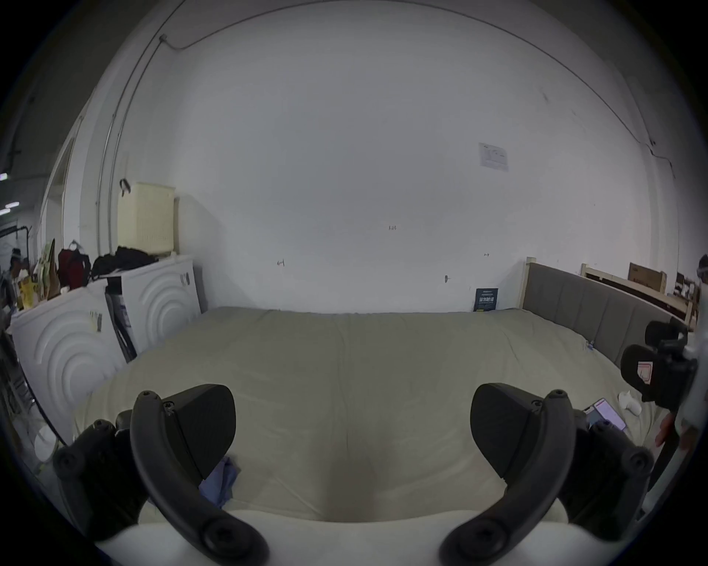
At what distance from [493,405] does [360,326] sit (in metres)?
0.933

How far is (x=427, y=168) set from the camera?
1040 millimetres

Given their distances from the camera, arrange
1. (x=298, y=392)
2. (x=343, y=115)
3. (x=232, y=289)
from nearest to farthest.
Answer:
(x=298, y=392) → (x=343, y=115) → (x=232, y=289)

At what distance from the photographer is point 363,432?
0.410m

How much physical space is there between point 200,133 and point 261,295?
131.7 cm

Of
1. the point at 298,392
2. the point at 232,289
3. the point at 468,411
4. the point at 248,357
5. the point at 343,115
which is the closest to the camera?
the point at 468,411

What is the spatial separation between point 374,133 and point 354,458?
1400 mm

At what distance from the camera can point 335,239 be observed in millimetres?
1162

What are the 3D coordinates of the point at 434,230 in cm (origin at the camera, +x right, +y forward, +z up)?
(46.4, 112.7, 30.5)

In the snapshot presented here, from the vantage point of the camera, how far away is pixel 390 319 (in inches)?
41.62

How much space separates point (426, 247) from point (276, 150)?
106.6 cm

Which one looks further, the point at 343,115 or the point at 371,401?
the point at 343,115

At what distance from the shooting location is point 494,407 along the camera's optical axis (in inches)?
2.45

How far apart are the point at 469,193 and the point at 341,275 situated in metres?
0.918

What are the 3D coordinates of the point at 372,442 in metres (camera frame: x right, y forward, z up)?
(0.041, 0.382, -0.356)

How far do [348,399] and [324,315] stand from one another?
0.624m

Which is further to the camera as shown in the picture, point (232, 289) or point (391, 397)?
point (232, 289)

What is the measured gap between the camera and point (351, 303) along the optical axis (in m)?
1.239

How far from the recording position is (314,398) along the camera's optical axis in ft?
1.705

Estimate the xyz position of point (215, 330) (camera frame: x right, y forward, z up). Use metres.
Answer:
(-0.669, 0.854, -0.227)

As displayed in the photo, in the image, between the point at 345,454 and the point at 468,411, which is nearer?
the point at 345,454

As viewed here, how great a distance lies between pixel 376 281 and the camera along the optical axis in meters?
1.205

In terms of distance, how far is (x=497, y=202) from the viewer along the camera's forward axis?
41.66 inches
